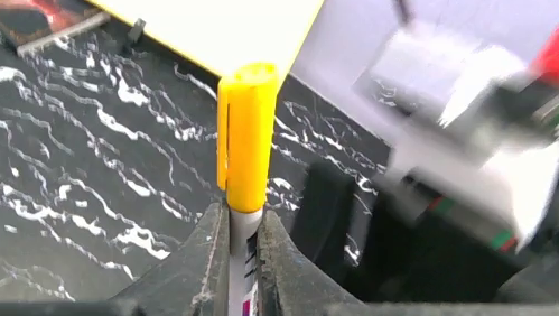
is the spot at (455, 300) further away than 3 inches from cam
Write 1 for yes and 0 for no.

1

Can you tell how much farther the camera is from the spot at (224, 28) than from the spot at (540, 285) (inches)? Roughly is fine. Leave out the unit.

19

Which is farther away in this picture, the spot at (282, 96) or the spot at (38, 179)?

spot at (282, 96)

